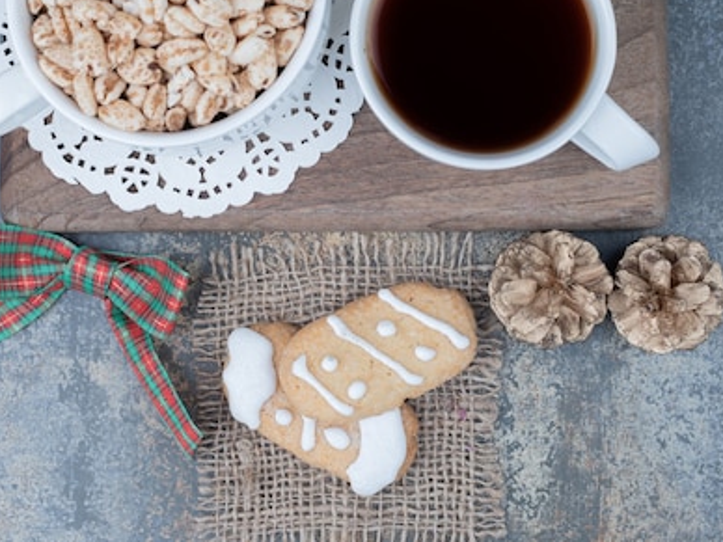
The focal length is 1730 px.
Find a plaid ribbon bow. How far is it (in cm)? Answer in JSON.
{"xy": [30, 291], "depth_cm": 67.7}
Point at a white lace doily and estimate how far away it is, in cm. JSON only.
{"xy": [235, 161], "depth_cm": 64.2}
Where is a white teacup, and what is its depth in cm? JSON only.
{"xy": [230, 129], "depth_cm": 57.9}
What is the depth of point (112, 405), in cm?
69.4
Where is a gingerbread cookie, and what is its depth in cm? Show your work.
Location: (377, 352)
Edges: (284, 390), (474, 315)
Span in pixels = √((474 − 284)² + (390 − 315)²) = 204 px
Actual span ≈ 7.8 cm
Distance from the camera = focal length × actual span / span in pixels = 1730 × 7.8 / 204 = 66.1 cm
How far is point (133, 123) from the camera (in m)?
0.580
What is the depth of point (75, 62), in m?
0.578
